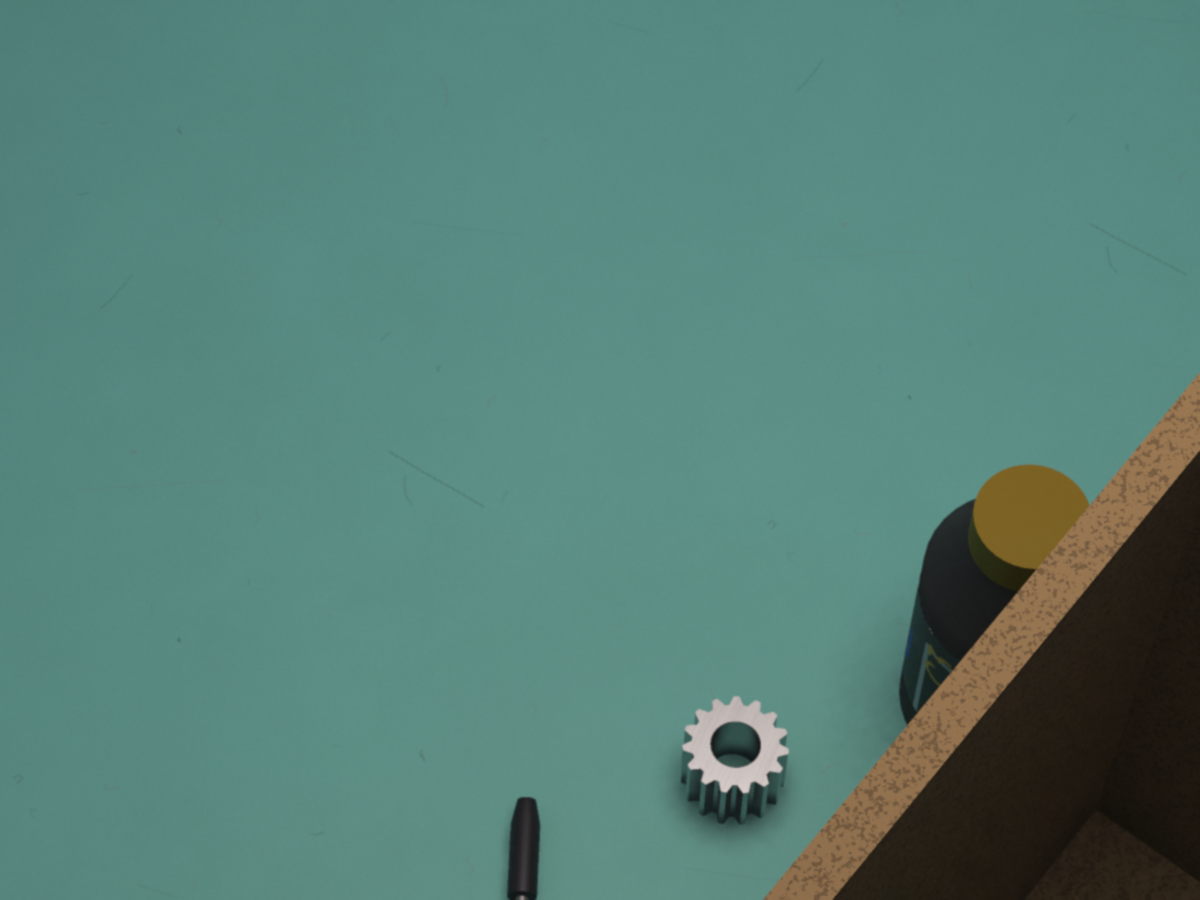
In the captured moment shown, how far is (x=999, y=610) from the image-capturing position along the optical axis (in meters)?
0.854

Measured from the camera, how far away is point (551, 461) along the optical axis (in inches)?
38.29

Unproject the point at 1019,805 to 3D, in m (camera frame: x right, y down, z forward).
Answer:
(0.101, 0.085, 0.801)

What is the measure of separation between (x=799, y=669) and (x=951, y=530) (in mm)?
89

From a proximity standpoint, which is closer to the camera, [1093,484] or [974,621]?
[974,621]

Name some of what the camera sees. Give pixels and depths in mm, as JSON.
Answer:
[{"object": "gear", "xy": [737, 739], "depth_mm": 918}]

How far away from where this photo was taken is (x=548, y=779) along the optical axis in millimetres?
923

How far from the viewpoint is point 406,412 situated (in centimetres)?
98.0

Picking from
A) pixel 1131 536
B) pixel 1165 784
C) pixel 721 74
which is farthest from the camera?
pixel 721 74

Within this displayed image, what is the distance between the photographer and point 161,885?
907 millimetres

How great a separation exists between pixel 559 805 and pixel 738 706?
5.7 centimetres

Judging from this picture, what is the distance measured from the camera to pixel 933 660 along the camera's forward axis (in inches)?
34.85

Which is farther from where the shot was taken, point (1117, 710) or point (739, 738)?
point (739, 738)

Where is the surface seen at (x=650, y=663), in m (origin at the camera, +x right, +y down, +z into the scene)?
(0.014, 0.060, 0.941)

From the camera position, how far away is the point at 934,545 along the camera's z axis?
873 millimetres

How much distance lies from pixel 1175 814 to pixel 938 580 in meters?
0.093

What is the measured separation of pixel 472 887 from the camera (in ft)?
2.976

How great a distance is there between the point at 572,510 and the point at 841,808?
0.967ft
